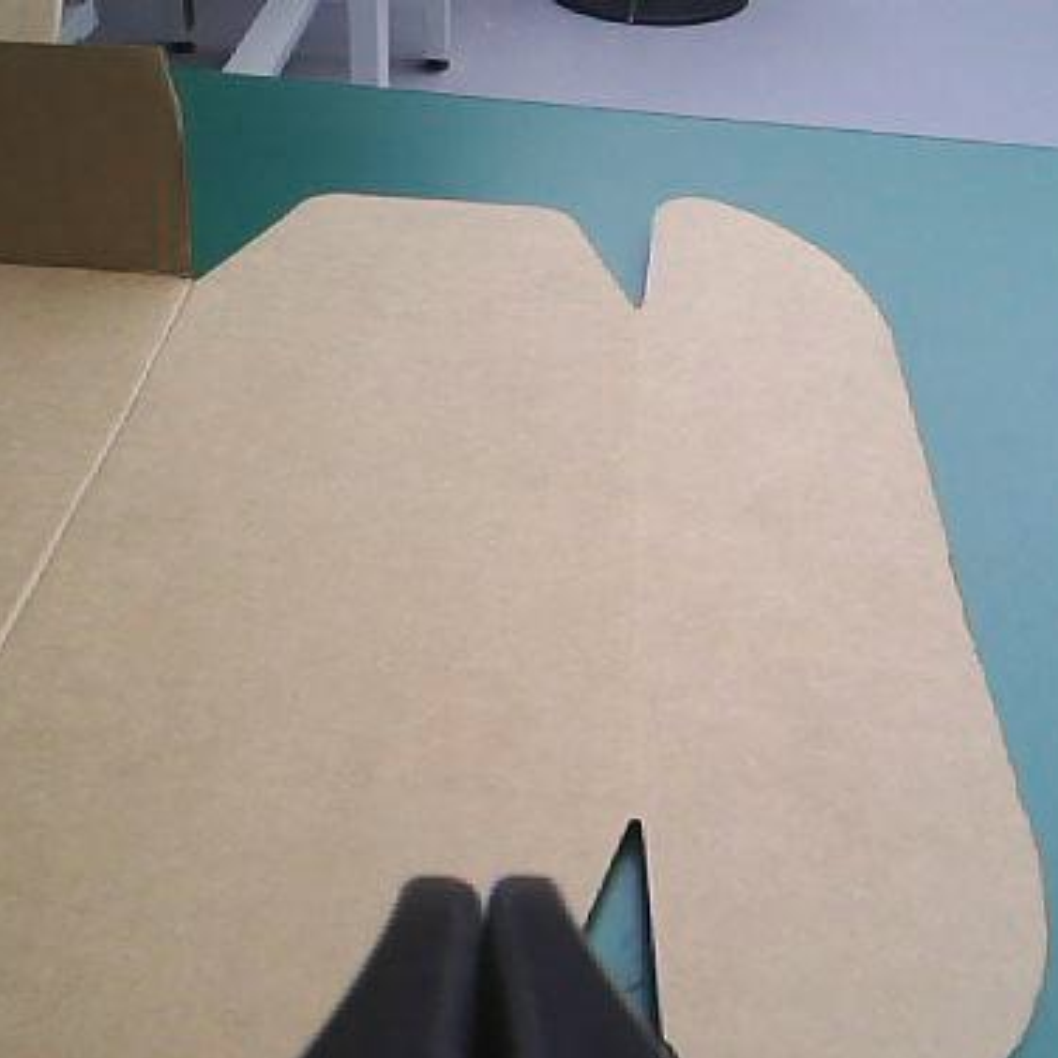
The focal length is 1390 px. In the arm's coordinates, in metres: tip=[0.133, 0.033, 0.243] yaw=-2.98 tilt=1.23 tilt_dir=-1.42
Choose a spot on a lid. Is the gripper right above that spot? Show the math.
Lid: at (468, 564)
Spot straight below the gripper: below the image
Gap right in the image ≈ 0.004 m
Gap up in the image ≈ 0.261 m
Image right, in the arm's axes = (cos(yaw), sin(yaw)) = (cos(-2.98), sin(-2.98)) = (-0.987, -0.161)
Image up, in the arm's axes = (-sin(yaw), cos(yaw)) = (0.161, -0.987)
Move = gap right × image right + gap up × image up = 0.004 × (-0.987, -0.161) + 0.261 × (0.161, -0.987) = (0.038, -0.258) m
New position = tip + move = (0.133, 0.033) + (0.038, -0.258) = (0.171, -0.225) m
Distance to move = √(0.038² + (-0.258)²) = 0.261 m
Lined up (within 0.02 m)? 0.261 ≥ 0.02, so no
